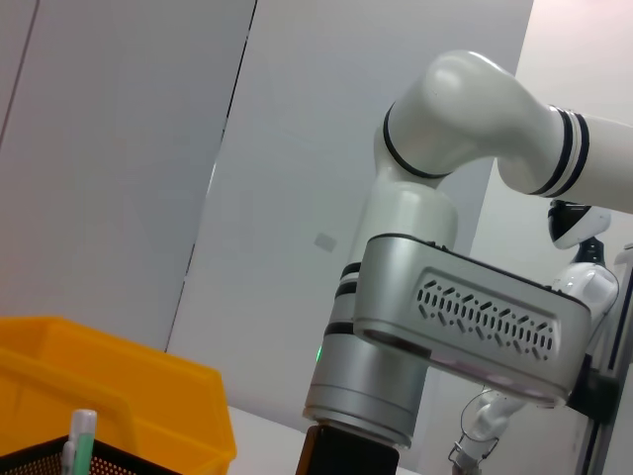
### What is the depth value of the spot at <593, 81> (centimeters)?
~272 cm

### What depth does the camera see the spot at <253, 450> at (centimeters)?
~72 cm

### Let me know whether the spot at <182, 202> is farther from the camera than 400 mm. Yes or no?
yes

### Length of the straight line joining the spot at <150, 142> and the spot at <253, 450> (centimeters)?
~40 cm

